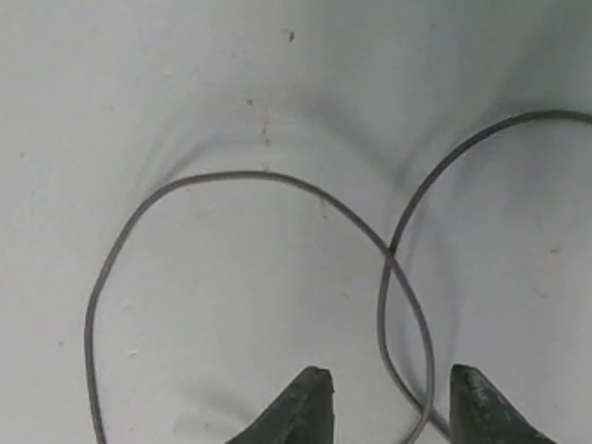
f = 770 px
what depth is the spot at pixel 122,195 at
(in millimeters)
205 millimeters
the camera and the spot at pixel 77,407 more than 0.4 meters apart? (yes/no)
No
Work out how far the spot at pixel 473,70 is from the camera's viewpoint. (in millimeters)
170 millimeters
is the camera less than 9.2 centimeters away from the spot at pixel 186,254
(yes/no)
No
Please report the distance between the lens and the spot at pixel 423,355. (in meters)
0.181 meters
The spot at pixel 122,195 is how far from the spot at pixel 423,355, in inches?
3.4 inches
